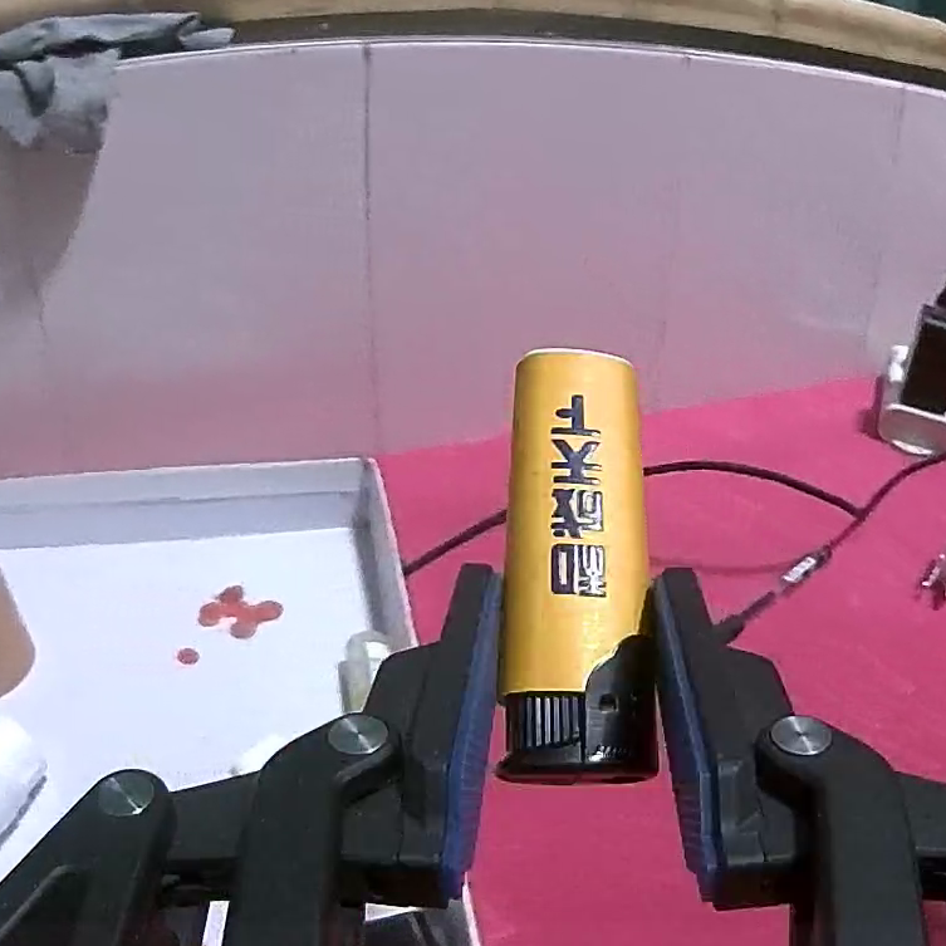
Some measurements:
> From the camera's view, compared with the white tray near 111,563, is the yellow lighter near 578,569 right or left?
right
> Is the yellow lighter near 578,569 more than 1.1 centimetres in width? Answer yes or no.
yes
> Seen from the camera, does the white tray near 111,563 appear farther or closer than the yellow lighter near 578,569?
farther
